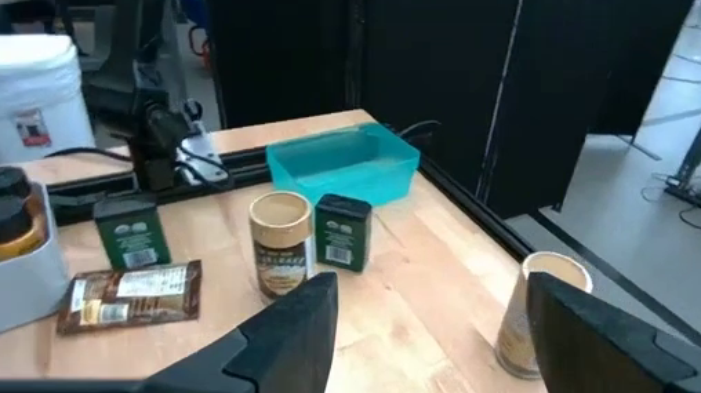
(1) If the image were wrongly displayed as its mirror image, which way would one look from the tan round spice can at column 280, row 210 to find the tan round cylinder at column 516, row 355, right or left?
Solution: Left.
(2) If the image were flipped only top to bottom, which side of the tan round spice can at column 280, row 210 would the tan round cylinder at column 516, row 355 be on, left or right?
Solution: Right.
